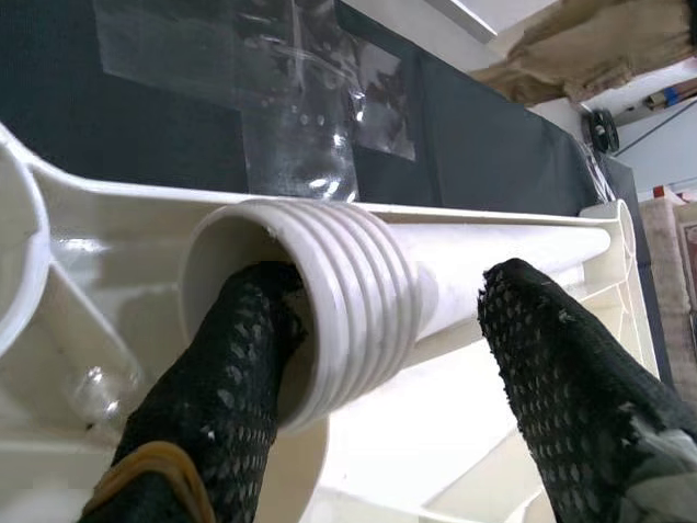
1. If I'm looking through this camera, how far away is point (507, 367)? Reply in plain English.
Relative to the camera, point (507, 367) sits at a depth of 8.8 cm.
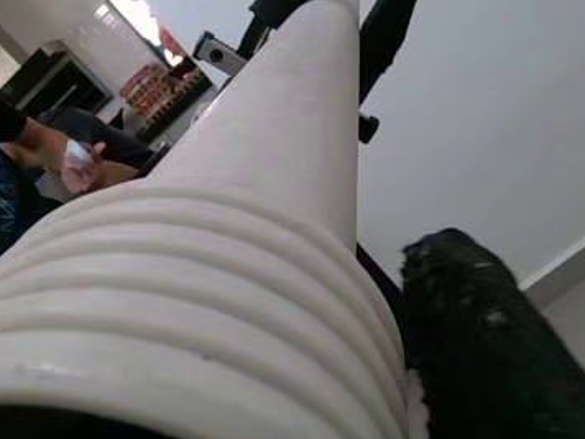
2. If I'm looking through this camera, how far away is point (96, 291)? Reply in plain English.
Relative to the camera, point (96, 291) sits at a depth of 6.0 cm.
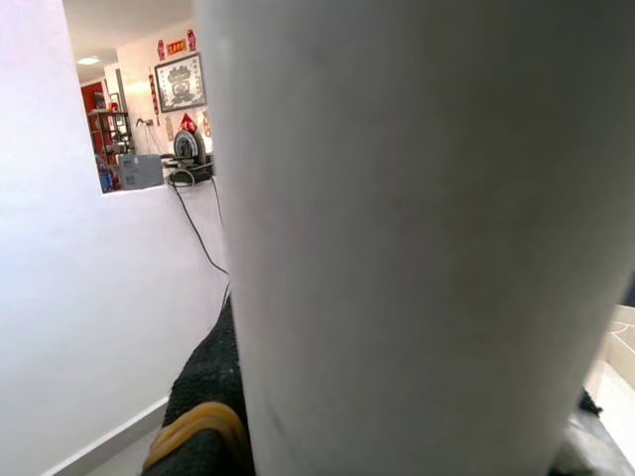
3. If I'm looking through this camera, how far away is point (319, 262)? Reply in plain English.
Relative to the camera, point (319, 262) sits at a depth of 5.4 cm.
